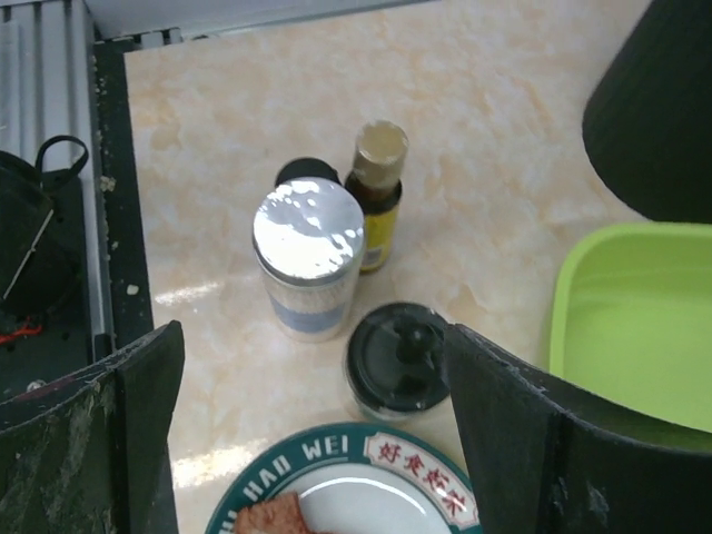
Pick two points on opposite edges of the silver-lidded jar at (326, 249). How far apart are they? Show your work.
True span ≈ 5.5 cm
Endpoints: (255, 249), (366, 249)
Apparent span = 366 - 255 = 111 px
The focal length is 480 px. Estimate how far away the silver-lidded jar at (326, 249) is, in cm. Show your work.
Depth = focal length × true span / apparent span = 480 × 5.5 / 111 = 23.8 cm
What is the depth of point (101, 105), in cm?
46.5
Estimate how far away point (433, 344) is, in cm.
25.8
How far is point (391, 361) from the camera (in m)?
0.26
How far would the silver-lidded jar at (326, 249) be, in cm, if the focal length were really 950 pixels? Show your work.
Depth = focal length × true span / apparent span = 950 × 5.5 / 111 = 47.1 cm
